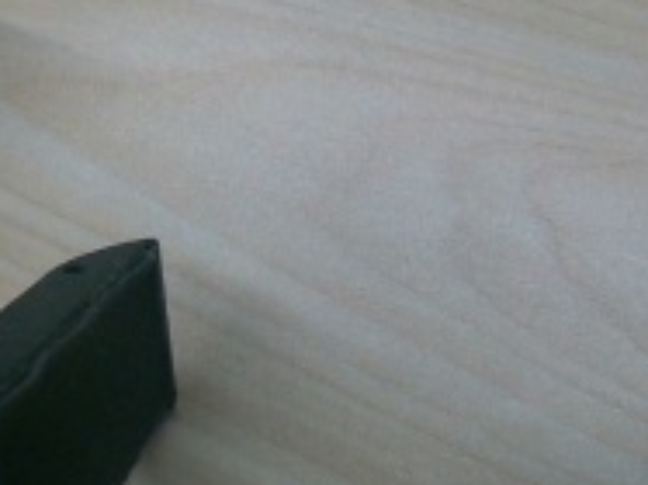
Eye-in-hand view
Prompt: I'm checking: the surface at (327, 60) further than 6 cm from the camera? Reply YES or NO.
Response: YES.

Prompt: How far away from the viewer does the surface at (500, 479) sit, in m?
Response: Somewhere near 0.093 m.

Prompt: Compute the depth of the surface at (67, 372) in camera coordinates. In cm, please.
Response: About 6.5 cm.

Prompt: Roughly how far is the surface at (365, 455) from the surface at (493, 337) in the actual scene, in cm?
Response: Just about 2.3 cm.

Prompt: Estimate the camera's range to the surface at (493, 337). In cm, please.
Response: It's about 10.1 cm away.

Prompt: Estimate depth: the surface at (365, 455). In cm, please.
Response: The surface at (365, 455) sits about 9.6 cm away.

